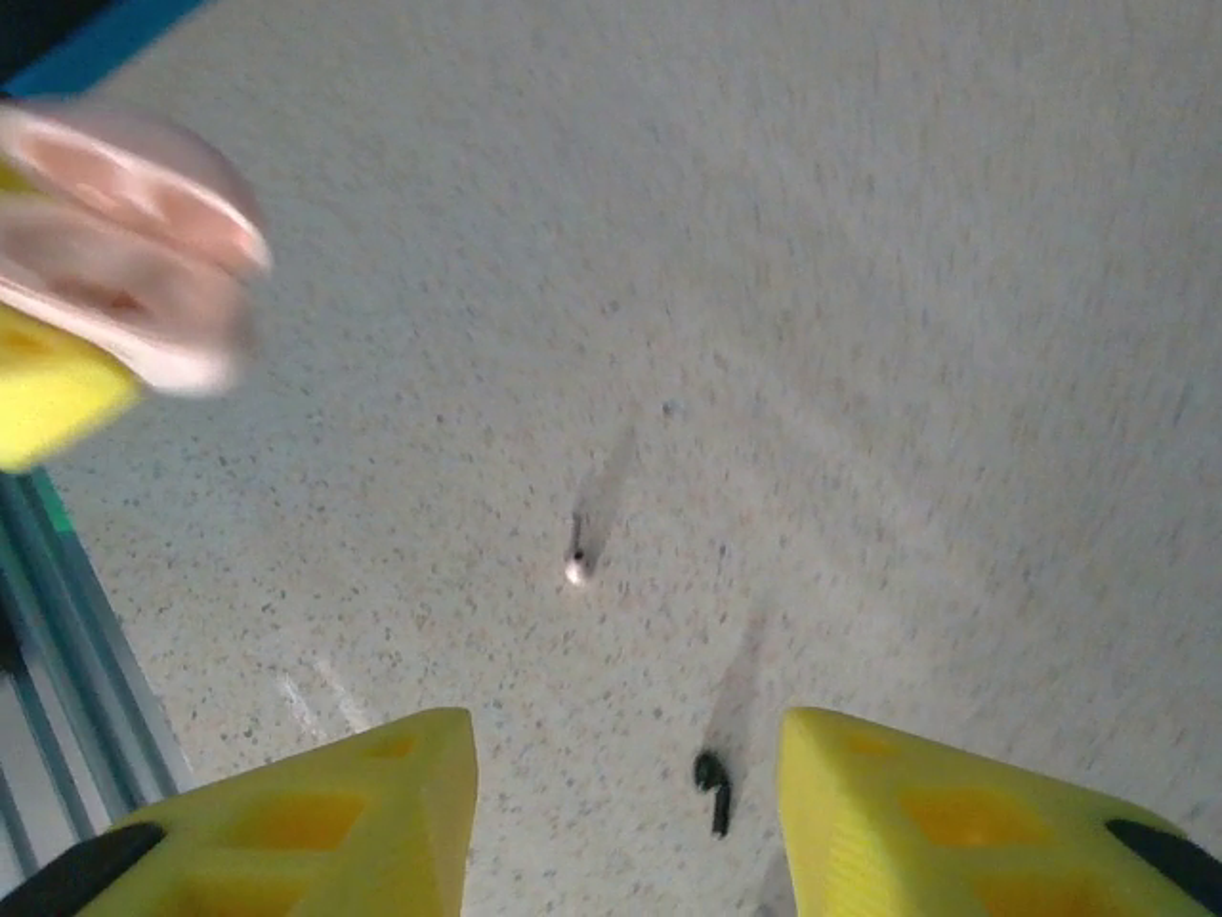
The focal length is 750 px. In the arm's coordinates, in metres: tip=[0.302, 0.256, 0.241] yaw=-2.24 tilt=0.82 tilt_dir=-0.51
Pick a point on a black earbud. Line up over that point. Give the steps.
Black earbud: at (713, 780)
Spot straight below the gripper: (716, 739)
Gap right in the picture ≈ -0.002 m
Gap up in the picture ≈ -0.015 m
Picture right, in the arm's axes = (cos(yaw), sin(yaw)) = (cos(-2.24), sin(-2.24)) = (-0.620, -0.784)
Picture up, in the arm's axes = (-sin(yaw), cos(yaw)) = (0.784, -0.620)
Move = gap right × picture right + gap up × picture up = -0.002 × (-0.620, -0.784) + (-0.015) × (0.784, -0.620) = (-0.011, 0.011) m
New position = tip + move = (0.302, 0.256) + (-0.011, 0.011) = (0.291, 0.267) m
Length of the move = √((-0.011)² + 0.011²) = 0.016 m
Already lined up (within 0.02 m)? 0.016 < 0.02, so yes
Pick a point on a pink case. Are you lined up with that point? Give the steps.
Pink case: at (132, 249)
Spot straight below the gripper: (716, 739)
Gap right in the picture ≈ -0.093 m
Gap up in the picture ≈ 0.087 m
Picture right, in the arm's axes = (cos(yaw), sin(yaw)) = (cos(-2.24), sin(-2.24)) = (-0.620, -0.784)
Picture up, in the arm's axes = (-sin(yaw), cos(yaw)) = (0.784, -0.620)
Move = gap right × picture right + gap up × picture up = -0.093 × (-0.620, -0.784) + 0.087 × (0.784, -0.620) = (0.126, 0.019) m
New position = tip + move = (0.302, 0.256) + (0.126, 0.019) = (0.428, 0.275) m
Length of the move = √(0.126² + 0.019²) = 0.127 m
Lined up (within 0.02 m)? 0.127 ≥ 0.02, so no
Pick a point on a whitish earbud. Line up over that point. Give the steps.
Whitish earbud: at (577, 564)
Spot straight below the gripper: (716, 739)
Gap right in the picture ≈ -0.058 m
Gap up in the picture ≈ 0.075 m
Picture right, in the arm's axes = (cos(yaw), sin(yaw)) = (cos(-2.24), sin(-2.24)) = (-0.620, -0.784)
Picture up, in the arm's axes = (-sin(yaw), cos(yaw)) = (0.784, -0.620)
Move = gap right × picture right + gap up × picture up = -0.058 × (-0.620, -0.784) + 0.075 × (0.784, -0.620) = (0.095, -0.001) m
New position = tip + move = (0.302, 0.256) + (0.095, -0.001) = (0.397, 0.255) m
Length of the move = √(0.095² + (-0.001)²) = 0.095 m
Already lined up (within 0.02 m)? 0.095 ≥ 0.02, so no
